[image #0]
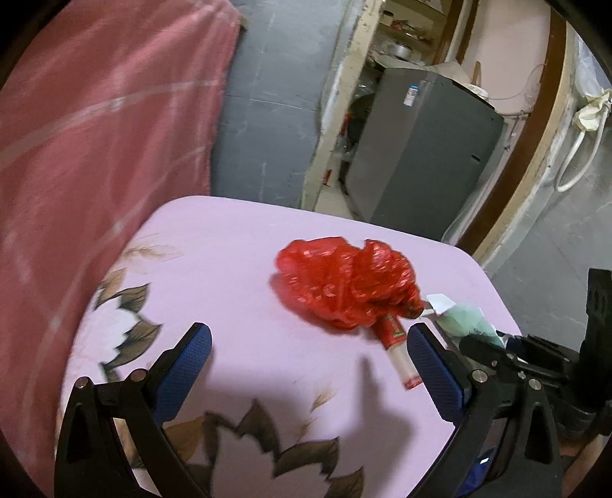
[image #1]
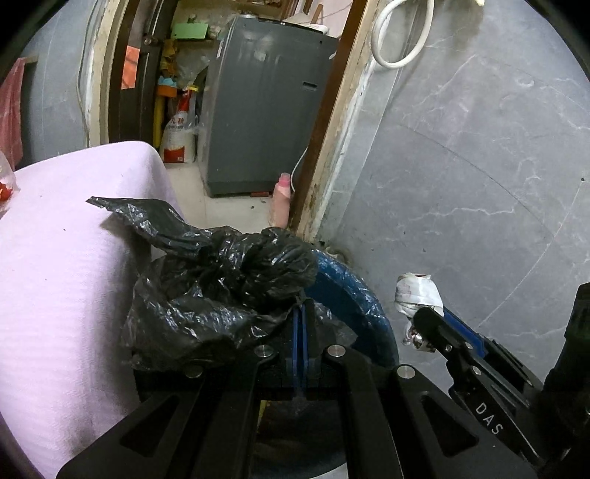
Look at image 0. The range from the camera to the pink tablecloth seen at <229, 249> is 19.8 cm.
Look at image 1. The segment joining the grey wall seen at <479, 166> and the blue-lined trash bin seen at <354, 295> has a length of 42.1 cm.
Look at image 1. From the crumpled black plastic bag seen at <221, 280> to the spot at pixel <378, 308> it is 20.3 cm.
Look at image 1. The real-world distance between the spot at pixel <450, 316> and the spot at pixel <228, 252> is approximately 15.9 cm.
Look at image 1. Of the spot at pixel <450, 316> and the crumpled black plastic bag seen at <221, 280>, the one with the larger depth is the spot at pixel <450, 316>.
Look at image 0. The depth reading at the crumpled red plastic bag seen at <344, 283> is 14.8 cm.
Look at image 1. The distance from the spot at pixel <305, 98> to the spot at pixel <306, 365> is 104.1 cm.
